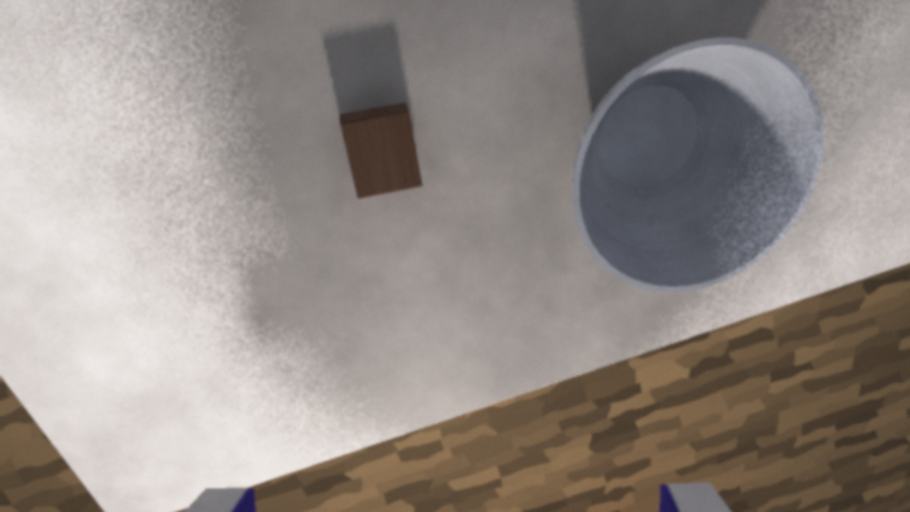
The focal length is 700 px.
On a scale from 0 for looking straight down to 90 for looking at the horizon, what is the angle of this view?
around 28°
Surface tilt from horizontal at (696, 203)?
around 60°
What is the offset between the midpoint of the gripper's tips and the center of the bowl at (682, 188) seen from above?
around 16 cm
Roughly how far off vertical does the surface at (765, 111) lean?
around 27°
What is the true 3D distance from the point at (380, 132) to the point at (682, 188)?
around 19 cm
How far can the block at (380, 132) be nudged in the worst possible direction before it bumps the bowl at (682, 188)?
around 9 cm
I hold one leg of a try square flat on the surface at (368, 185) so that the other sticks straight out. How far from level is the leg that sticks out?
around 90°
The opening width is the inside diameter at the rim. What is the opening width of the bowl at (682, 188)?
around 13 cm
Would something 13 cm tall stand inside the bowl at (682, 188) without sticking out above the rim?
no
